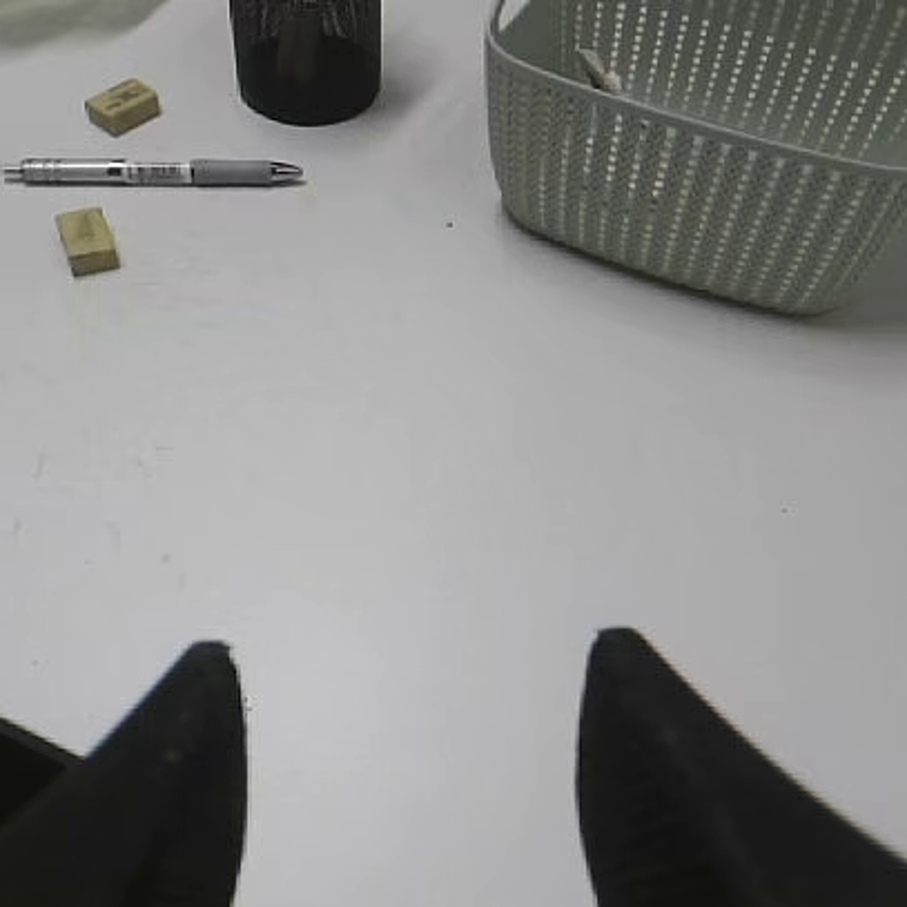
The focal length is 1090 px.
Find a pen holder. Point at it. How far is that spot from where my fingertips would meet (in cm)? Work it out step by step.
Where the fingertips would meet: pixel (417, 723), depth: about 12.1 cm
Pen holder: pixel (306, 54), depth: about 54.8 cm
Forward = object depth - fingertip depth = 54.8 - 12.1 = 42.7 cm
Right of the fingertips: about -6.0 cm
Down from the fingertips: about -24.5 cm
Total distance = sqrt(forward^2 + right^2 + down^2) = sqrt(42.7^2 + (-6.0)^2 + (-24.5)^2) = 49.6 cm
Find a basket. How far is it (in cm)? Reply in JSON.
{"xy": [796, 112], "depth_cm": 55.3}
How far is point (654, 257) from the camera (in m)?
0.490
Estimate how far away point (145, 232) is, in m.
0.517
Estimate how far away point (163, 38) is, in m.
0.619
